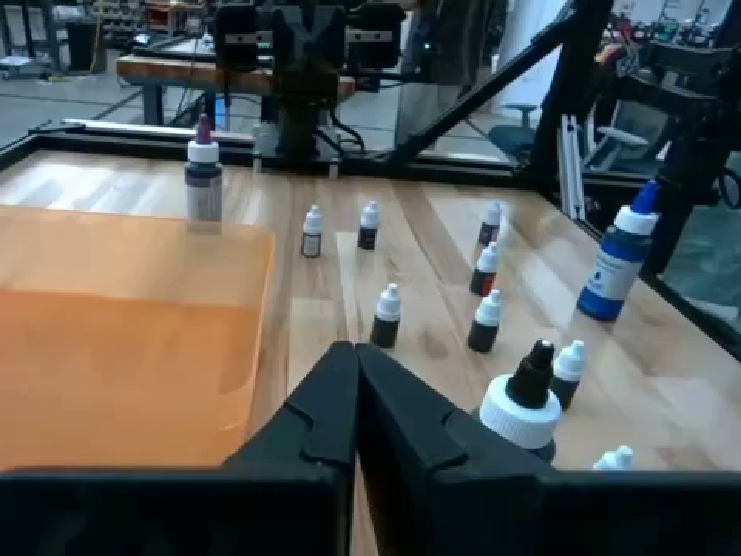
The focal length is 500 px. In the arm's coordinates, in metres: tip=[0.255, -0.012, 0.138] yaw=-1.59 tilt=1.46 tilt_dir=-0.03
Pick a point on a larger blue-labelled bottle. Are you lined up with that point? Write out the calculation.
Larger blue-labelled bottle: at (618, 264)
Where the gripper would land if lowered vertically: below the image
Offset right in the image ≈ 0.249 m
Offset up in the image ≈ 0.288 m
Image right, in the arm's axes = (cos(yaw), sin(yaw)) = (cos(-1.59), sin(-1.59)) = (-0.019, -1.000)
Image up, in the arm's axes = (-sin(yaw), cos(yaw)) = (1.000, -0.019)
Move = offset right × image right + offset up × image up = 0.249 × (-0.019, -1.000) + 0.288 × (1.000, -0.019) = (0.283, -0.254) m
New position = tip + move = (0.255, -0.012) + (0.283, -0.254) = (0.538, -0.266) m
Length of the move = √(0.283² + (-0.254)²) = 0.380 m
Lined up (within 0.02 m)? 0.380 ≥ 0.02, so no
